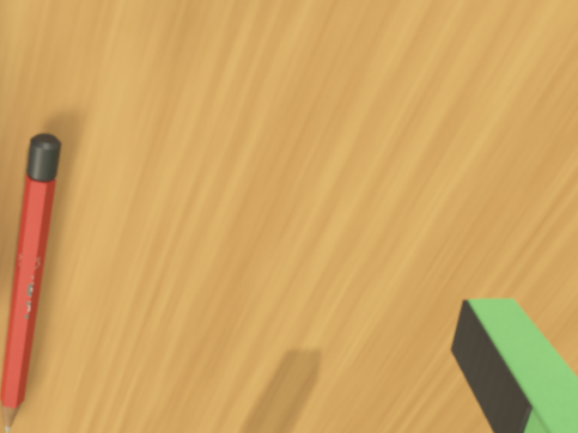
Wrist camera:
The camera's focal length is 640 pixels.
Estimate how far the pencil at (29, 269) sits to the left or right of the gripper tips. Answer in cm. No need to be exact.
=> It comes to 4 cm left.
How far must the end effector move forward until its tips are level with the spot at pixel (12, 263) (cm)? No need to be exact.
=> Roughly 5 cm ahead of the tips.
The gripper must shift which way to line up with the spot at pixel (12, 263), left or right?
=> My answer: left.
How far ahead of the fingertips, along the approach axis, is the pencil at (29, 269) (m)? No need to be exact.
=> Around 0.04 m to go.
